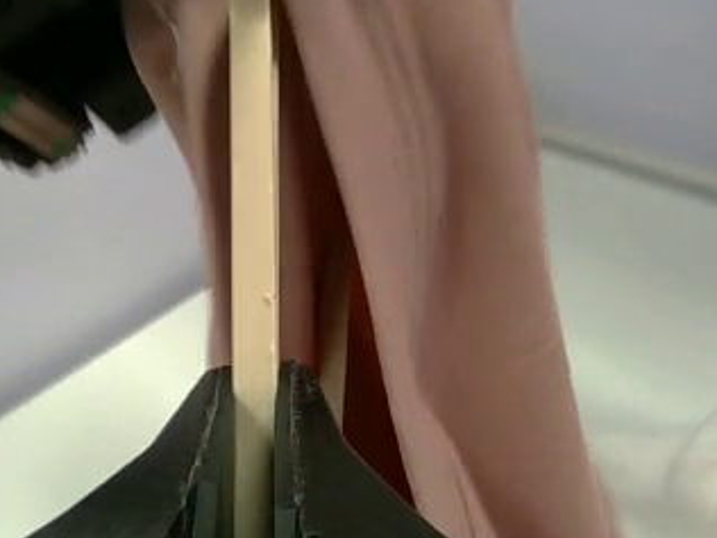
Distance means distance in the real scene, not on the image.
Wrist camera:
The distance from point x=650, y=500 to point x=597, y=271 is 248 millimetres.
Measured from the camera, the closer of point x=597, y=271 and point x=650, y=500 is point x=650, y=500.
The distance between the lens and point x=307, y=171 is 171 millimetres.
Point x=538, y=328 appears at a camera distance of 190 millimetres.
